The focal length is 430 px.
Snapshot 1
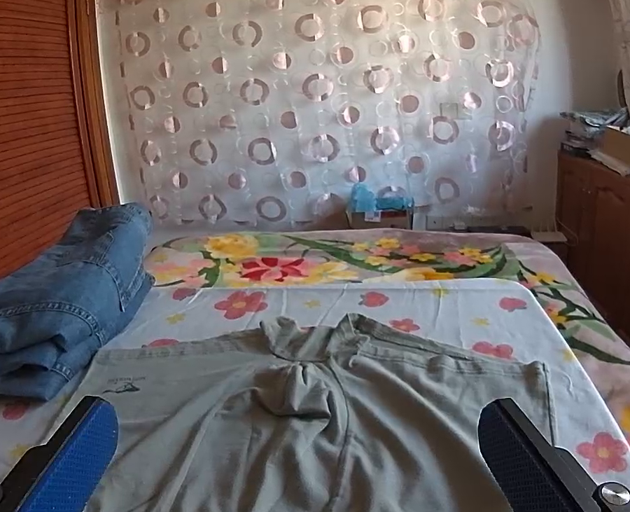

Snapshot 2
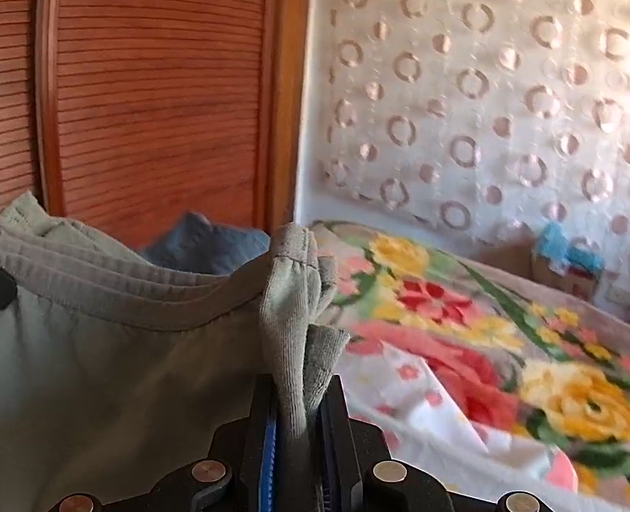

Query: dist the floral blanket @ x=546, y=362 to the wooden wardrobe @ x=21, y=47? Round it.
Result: 121 cm.
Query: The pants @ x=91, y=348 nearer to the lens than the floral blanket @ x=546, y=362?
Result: Yes.
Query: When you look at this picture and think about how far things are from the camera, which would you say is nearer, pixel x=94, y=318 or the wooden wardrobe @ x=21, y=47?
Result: Pixel x=94, y=318.
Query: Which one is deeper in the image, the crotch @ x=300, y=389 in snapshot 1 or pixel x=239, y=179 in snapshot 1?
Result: Pixel x=239, y=179 in snapshot 1.
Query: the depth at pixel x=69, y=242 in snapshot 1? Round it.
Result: 44 cm.
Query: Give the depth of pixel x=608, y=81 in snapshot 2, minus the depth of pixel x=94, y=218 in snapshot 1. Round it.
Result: 88 cm.
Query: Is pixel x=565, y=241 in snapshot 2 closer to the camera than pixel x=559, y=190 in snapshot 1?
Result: Yes.
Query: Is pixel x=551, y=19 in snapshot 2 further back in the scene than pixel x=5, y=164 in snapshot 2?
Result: Yes.
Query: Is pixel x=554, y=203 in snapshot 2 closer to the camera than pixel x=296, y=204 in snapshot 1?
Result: Yes.
